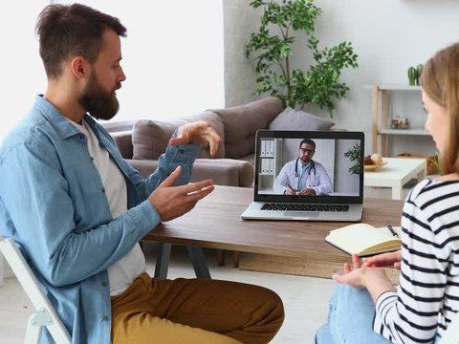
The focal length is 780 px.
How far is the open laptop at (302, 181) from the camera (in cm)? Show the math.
Edges: (253, 176), (364, 176)
Physical size ~ 33.8 cm
Size in pixels = 364 - 253 = 111 px
Depth = focal length * physical size / size in pixels = 780 * 33.8 / 111 = 237.5 cm
